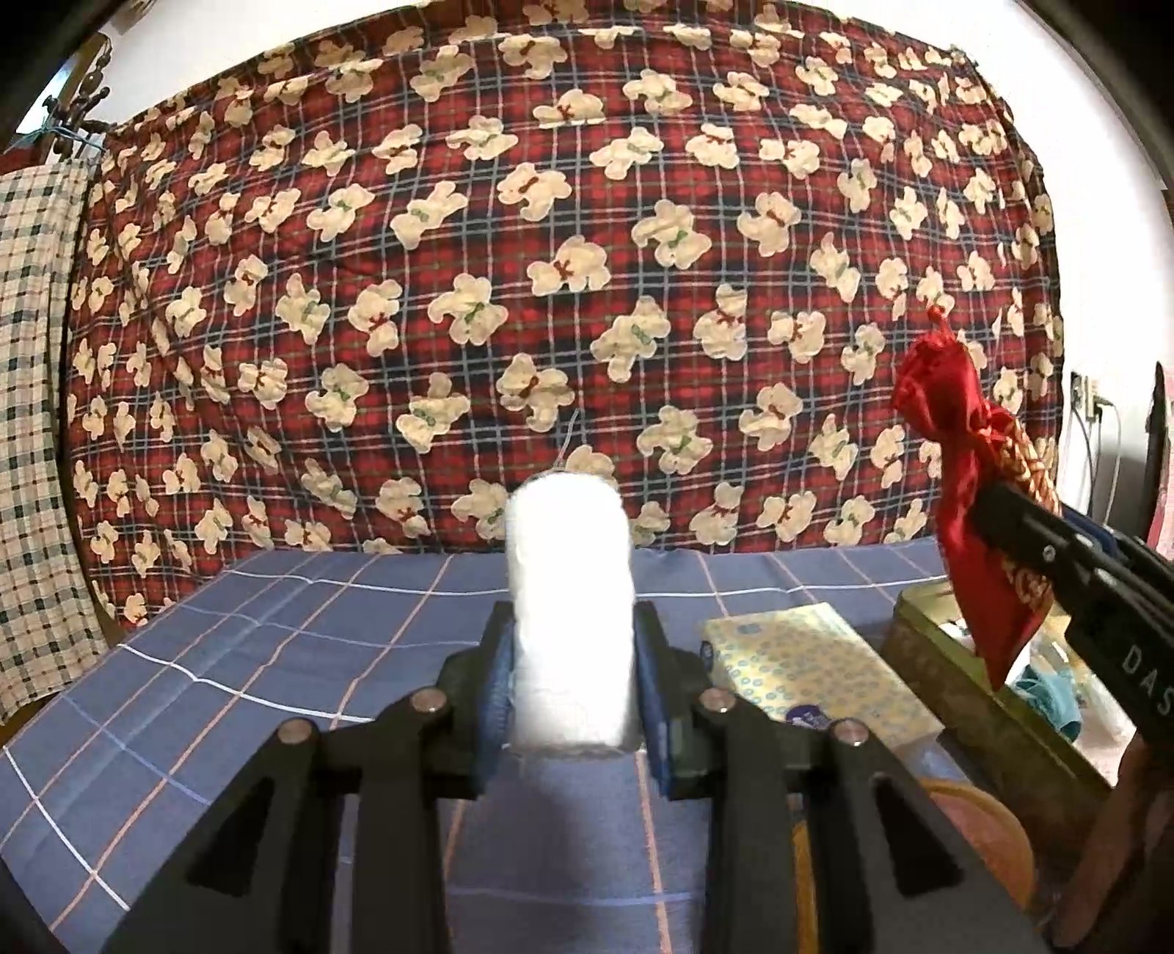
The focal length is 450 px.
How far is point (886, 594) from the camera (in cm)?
36.0
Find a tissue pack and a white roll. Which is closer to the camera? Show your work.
Tissue pack: at (800, 664), depth ≈ 19.4 cm
White roll: at (569, 538), depth ≈ 11.9 cm
Compare the depths: 11.9 < 19.4
Closer: white roll
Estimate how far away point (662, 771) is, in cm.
6.9
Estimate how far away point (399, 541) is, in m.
0.484
